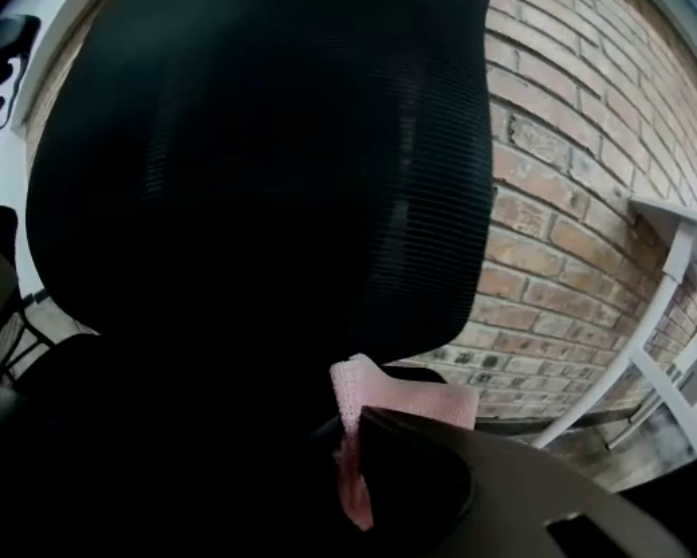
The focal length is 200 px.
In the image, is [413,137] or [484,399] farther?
[484,399]

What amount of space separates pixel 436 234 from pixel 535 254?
28.1cm

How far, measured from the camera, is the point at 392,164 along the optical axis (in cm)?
12.1

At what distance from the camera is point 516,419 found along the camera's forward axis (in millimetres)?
439

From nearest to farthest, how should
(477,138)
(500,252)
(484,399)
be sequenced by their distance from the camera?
(477,138), (500,252), (484,399)

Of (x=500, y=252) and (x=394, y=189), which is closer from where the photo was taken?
(x=394, y=189)

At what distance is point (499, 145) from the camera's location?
222 mm

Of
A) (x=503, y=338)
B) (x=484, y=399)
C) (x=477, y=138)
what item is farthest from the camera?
(x=484, y=399)

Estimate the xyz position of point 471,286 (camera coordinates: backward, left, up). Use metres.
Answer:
(-0.143, -0.096, -0.004)

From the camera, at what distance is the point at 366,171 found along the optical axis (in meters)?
0.123

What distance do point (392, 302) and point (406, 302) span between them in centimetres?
1.2

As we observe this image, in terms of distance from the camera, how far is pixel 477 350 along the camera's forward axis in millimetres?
345

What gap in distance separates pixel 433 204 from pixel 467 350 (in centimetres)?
34.3

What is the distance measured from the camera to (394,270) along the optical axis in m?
0.143

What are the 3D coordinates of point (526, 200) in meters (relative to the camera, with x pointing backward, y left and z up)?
(-0.239, -0.266, 0.126)

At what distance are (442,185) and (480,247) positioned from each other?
0.052 metres

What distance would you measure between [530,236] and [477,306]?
0.475ft

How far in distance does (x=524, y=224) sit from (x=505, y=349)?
25.3cm

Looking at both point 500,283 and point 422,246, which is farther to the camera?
point 500,283

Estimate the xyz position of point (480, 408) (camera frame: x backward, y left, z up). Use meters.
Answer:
(-0.417, -0.359, -0.341)

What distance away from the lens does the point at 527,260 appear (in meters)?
0.269

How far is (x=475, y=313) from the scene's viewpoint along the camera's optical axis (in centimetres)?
31.6

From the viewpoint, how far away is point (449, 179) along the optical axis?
0.120m
